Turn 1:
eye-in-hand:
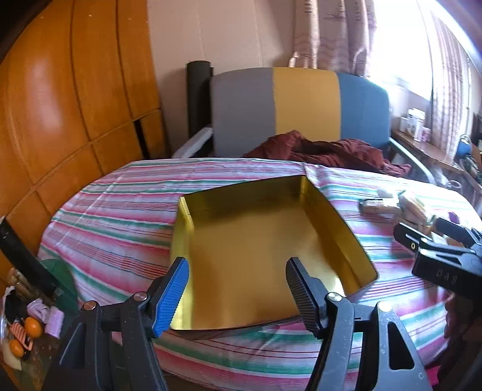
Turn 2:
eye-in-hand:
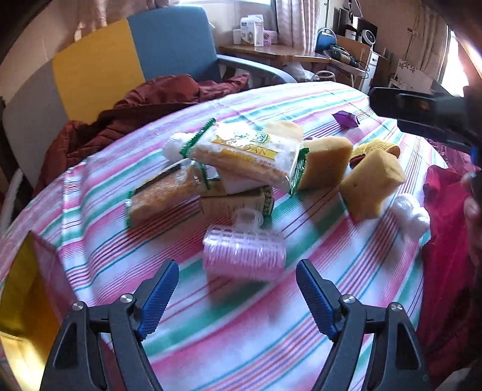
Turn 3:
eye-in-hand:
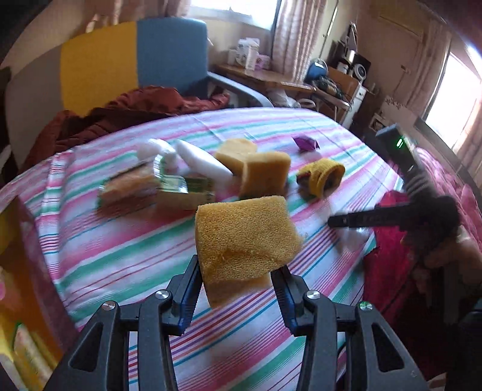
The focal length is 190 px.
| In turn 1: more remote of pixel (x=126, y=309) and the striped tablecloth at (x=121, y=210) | The striped tablecloth at (x=121, y=210). |
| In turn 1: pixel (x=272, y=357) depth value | 0.17 m. |
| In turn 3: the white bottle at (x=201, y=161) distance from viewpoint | 0.21 m. |
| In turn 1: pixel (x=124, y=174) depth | 0.63 m. |
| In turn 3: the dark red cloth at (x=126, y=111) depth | 0.37 m. |
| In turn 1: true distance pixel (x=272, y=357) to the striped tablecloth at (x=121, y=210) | 0.49 m. |
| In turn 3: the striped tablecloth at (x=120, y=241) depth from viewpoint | 0.18 m. |
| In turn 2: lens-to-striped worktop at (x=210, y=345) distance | 0.12 m. |
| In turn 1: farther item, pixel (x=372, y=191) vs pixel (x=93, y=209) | Pixel (x=93, y=209). |
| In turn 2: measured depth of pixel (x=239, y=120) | 0.30 m. |
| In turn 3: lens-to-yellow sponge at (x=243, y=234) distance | 0.09 m. |
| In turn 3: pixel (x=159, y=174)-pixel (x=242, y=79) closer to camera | Pixel (x=159, y=174). |
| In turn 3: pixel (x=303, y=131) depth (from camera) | 0.46 m. |
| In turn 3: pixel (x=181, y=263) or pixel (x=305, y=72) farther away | Pixel (x=305, y=72). |
